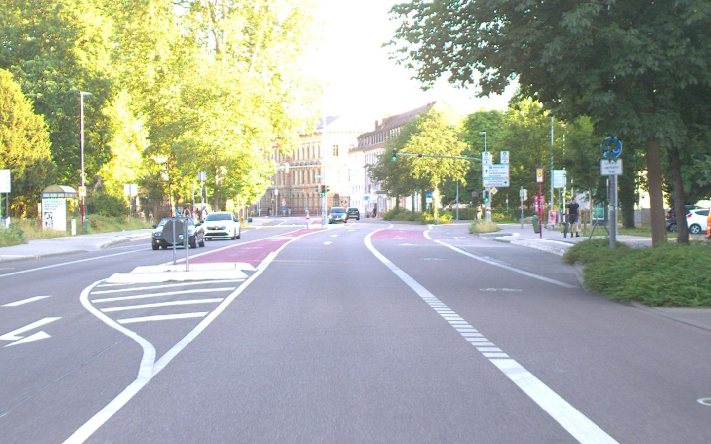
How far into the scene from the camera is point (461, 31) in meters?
30.0

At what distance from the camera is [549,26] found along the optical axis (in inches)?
1155

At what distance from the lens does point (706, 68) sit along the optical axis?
28.6 m

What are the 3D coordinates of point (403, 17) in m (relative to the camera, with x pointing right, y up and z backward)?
(0.90, 3.82, -31.73)

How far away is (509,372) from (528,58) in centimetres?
1456

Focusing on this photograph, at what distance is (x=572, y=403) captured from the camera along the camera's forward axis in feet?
43.3

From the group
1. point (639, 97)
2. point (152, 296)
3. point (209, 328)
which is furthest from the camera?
point (639, 97)

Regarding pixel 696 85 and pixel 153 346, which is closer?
pixel 153 346

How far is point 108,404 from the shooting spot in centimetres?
1279

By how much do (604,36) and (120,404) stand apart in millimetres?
19010

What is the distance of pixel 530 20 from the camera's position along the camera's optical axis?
31341 millimetres

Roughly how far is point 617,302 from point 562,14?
5.99 metres

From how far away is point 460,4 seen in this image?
3025 centimetres

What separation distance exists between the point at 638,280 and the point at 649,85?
4.07m

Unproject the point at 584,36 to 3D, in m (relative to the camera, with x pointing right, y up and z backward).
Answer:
(4.08, 3.29, -30.20)

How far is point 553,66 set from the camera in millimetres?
33563

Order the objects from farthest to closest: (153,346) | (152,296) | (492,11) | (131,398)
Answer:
(492,11)
(152,296)
(153,346)
(131,398)

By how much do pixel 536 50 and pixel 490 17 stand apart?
53.0 inches

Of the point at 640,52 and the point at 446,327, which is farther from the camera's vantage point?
the point at 640,52

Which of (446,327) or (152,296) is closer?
(446,327)

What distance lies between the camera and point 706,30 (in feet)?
98.3

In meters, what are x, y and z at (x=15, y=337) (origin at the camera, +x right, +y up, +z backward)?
(-3.99, -1.35, -19.81)

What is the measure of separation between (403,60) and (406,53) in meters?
0.23
